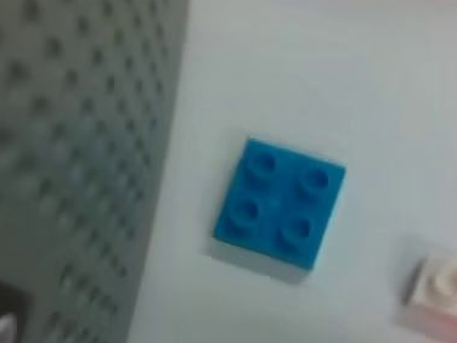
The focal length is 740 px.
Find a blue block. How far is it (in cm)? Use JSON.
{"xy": [278, 204], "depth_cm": 21.6}
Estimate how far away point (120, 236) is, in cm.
18.0
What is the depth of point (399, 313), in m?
0.21
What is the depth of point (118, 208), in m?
0.17
